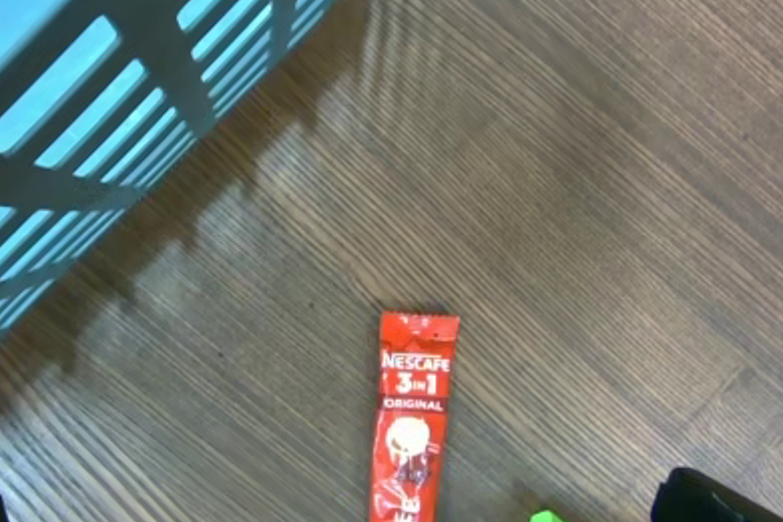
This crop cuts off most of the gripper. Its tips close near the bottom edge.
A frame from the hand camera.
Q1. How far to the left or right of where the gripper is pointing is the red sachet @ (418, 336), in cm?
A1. 3.7 centimeters right.

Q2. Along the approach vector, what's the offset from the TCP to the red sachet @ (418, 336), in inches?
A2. Roughly 6.9 inches.

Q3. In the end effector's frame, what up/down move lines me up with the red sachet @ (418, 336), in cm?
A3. 7.7 centimeters down.

